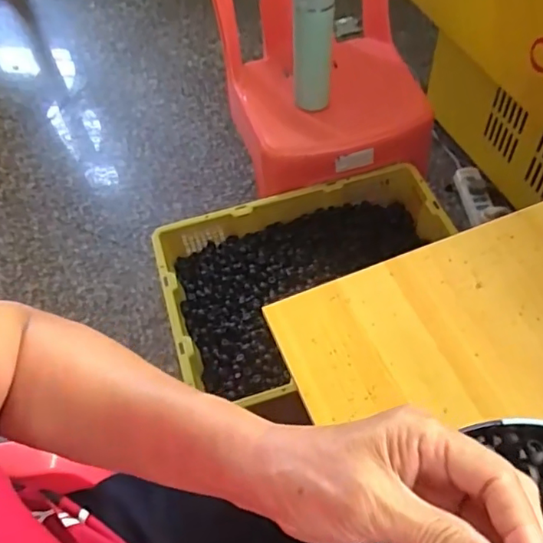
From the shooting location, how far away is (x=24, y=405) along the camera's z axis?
0.35 m

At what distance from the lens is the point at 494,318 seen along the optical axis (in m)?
0.45

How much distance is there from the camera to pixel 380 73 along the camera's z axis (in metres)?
1.01

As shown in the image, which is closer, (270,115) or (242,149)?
(270,115)

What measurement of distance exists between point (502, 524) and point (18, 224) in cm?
126.3

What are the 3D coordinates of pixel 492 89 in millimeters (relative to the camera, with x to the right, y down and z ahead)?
(467, -381, 1115)

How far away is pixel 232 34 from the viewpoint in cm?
97.8

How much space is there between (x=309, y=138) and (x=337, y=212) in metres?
0.14

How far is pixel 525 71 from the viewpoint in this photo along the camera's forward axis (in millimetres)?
1004

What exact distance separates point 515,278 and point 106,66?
1.44m

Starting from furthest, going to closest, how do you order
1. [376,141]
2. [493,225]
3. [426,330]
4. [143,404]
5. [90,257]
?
[90,257]
[376,141]
[493,225]
[426,330]
[143,404]

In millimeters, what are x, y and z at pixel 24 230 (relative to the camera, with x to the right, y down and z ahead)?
(-542, -90, 1257)

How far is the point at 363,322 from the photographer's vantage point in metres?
0.46

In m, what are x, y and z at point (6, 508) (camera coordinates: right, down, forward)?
(-0.116, 0.106, 0.251)

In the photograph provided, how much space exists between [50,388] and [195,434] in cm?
10.8

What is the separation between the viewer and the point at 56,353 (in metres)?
0.35

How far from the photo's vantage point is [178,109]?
1436mm

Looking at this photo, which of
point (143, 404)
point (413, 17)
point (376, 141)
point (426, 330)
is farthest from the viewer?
point (413, 17)

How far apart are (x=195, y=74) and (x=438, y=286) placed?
1229 mm

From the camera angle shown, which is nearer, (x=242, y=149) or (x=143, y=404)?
(x=143, y=404)

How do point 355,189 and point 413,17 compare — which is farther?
point 413,17

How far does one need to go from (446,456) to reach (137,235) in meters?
1.07

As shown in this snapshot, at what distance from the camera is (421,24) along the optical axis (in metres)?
1.73
